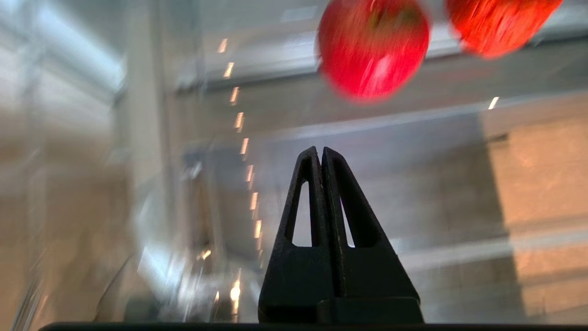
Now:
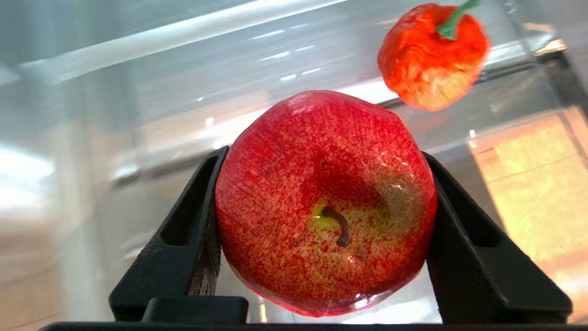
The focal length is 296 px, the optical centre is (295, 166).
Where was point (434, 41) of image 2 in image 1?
out of view
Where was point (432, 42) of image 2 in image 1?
out of view
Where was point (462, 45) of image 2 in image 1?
out of view
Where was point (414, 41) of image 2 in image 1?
out of view
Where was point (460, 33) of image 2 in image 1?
out of view
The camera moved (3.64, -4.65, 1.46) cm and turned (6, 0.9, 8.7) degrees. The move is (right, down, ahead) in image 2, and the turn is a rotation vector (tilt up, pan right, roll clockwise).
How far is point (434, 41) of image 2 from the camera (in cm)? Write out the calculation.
Match in image 1: out of view, so can't triangulate
Depth ≈ 20.5 cm
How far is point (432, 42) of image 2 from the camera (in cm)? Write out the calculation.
Match in image 1: out of view, so can't triangulate
Depth ≈ 20.5 cm
